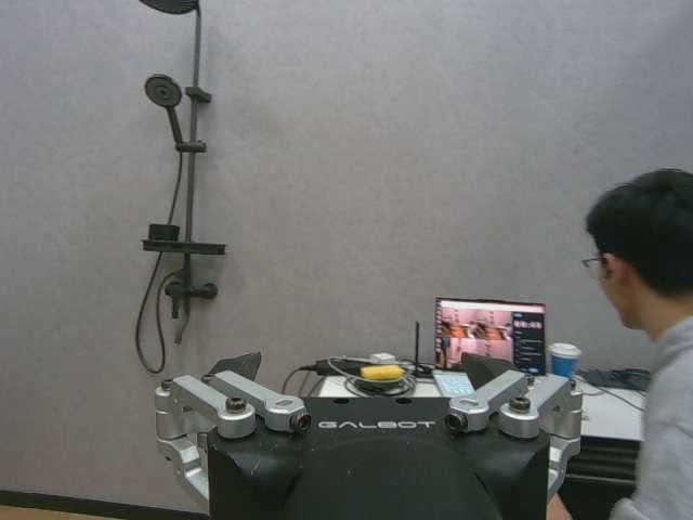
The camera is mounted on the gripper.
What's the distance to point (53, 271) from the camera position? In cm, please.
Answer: I'd estimate 166 cm.
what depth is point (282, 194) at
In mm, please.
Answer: I'd say 1560 mm.
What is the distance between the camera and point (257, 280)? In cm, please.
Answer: Around 158 cm.
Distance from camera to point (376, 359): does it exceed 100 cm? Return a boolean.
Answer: True
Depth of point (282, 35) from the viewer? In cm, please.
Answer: Maybe 153 cm.
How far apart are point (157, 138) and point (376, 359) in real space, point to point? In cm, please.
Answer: 115 cm or so.
